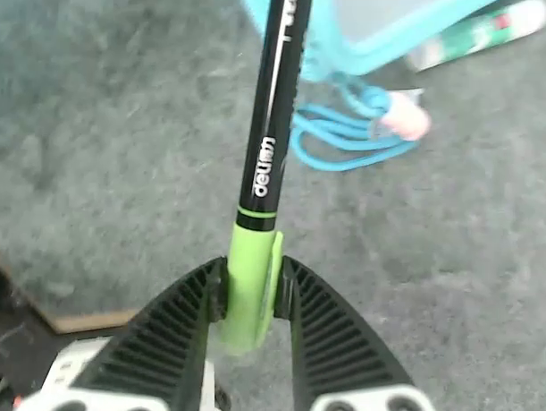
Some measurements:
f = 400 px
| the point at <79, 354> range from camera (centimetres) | 22 |
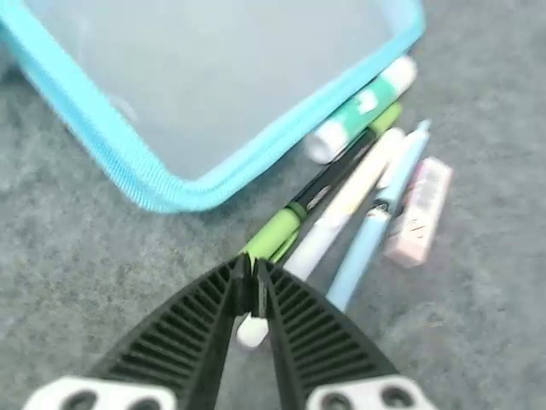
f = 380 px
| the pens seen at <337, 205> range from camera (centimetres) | 19 |
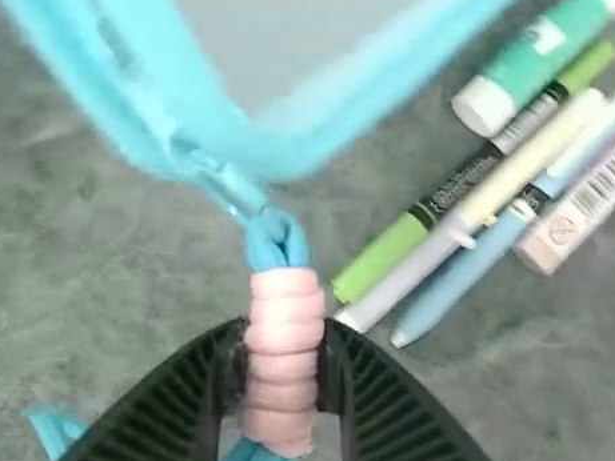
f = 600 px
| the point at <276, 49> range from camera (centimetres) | 22 |
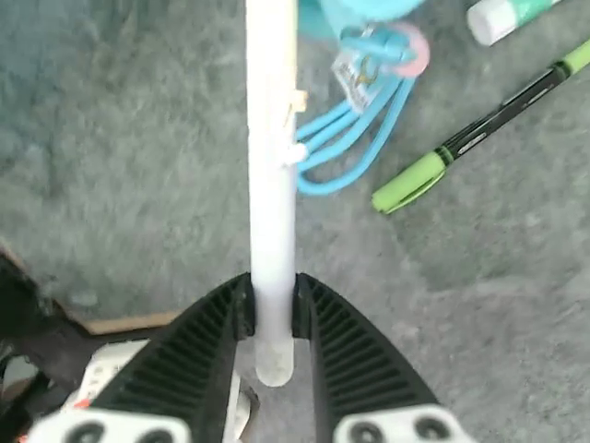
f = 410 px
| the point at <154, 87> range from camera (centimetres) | 20 |
